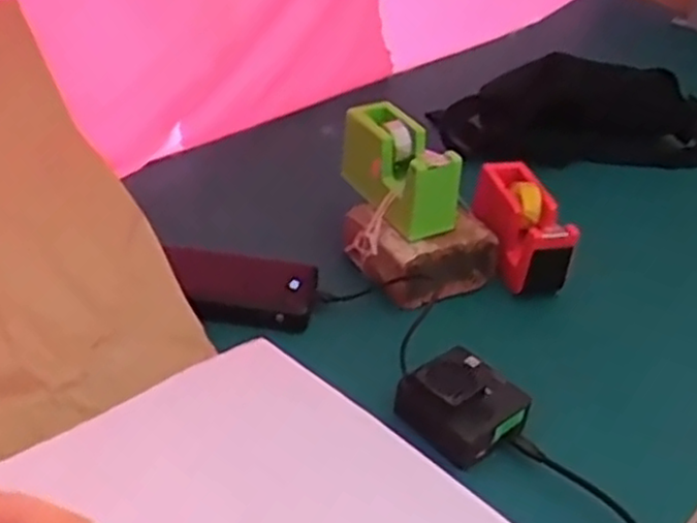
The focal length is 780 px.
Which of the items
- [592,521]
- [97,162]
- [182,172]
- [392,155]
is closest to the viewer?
[592,521]

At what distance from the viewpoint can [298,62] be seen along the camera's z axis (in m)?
1.005

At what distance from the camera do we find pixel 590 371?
3.228ft

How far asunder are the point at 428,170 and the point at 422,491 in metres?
0.285

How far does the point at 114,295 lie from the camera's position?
606 millimetres

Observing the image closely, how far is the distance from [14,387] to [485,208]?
44.4cm

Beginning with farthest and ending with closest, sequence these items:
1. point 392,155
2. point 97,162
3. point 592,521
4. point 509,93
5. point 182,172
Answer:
point 509,93, point 182,172, point 392,155, point 97,162, point 592,521

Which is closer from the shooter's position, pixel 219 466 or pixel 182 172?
pixel 219 466

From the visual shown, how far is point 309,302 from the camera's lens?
0.692 m

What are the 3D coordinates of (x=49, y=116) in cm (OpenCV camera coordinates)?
(-24.0, -11.7, 62.2)

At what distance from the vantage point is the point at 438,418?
566mm

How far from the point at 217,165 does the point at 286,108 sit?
18.4 centimetres

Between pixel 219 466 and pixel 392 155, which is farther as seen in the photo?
pixel 392 155

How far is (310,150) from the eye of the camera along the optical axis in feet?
3.180

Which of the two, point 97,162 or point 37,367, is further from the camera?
point 97,162

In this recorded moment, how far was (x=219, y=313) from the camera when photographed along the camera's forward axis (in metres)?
0.669

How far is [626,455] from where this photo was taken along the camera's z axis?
1.057 metres

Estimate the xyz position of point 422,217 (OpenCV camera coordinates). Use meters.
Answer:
(0.069, -0.041, 0.725)

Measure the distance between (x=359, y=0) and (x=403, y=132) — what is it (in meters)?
0.287

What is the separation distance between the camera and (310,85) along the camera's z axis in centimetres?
102.7

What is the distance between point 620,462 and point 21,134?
861 mm

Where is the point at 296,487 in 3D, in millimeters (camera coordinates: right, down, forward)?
(-36, 156, 540)

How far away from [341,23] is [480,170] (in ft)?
0.987
